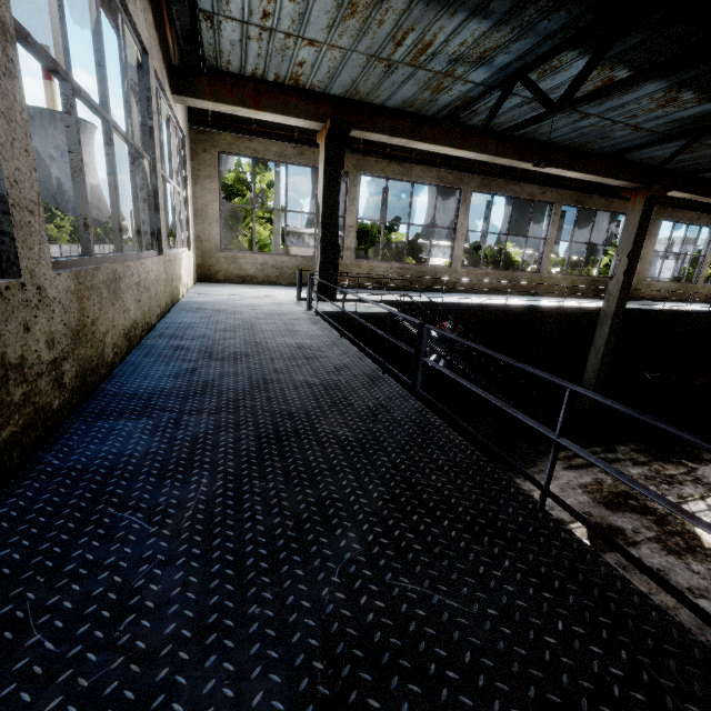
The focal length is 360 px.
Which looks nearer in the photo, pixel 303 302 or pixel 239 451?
pixel 239 451

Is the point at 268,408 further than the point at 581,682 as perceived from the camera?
Yes

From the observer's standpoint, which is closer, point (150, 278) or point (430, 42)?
point (150, 278)

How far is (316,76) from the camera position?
9.16 meters

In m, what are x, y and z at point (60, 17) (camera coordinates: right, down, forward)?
(-2.06, -2.36, 2.48)

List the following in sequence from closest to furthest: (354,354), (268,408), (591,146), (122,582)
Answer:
(122,582), (268,408), (354,354), (591,146)

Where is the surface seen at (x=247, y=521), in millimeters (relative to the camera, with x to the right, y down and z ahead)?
(-478, 733, 1568)

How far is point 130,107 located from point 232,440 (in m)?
4.37

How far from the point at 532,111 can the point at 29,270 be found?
12758 mm

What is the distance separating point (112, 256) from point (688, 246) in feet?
266

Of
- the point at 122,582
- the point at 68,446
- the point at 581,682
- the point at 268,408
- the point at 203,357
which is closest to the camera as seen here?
the point at 581,682

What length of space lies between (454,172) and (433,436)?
11.9m

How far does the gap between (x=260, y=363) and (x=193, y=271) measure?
24.3 ft

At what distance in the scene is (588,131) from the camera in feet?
37.7

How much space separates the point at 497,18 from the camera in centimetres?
662

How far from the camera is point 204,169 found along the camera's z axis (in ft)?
31.7

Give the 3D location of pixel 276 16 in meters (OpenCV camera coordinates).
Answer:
(-1.56, -6.66, 6.97)

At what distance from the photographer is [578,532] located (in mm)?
7387

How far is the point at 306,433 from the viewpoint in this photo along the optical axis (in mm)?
2352

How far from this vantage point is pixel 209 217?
10023mm

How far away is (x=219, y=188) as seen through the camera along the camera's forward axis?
996 centimetres

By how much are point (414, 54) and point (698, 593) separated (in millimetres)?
11929

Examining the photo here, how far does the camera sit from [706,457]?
10930 millimetres
